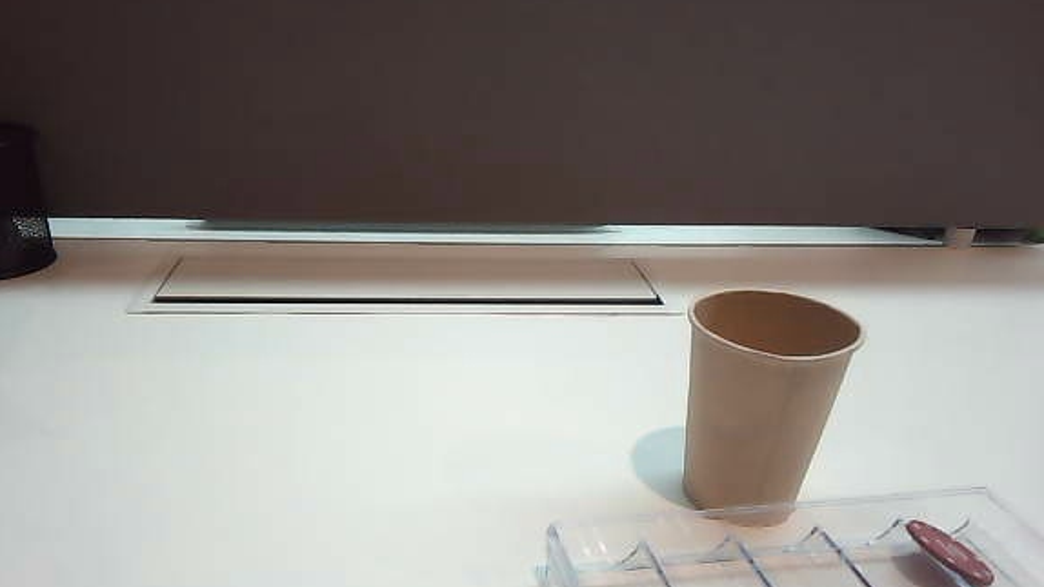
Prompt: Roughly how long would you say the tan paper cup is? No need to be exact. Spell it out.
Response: one hundred one millimetres

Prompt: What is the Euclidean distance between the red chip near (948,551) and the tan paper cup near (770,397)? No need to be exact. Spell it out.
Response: one hundred millimetres

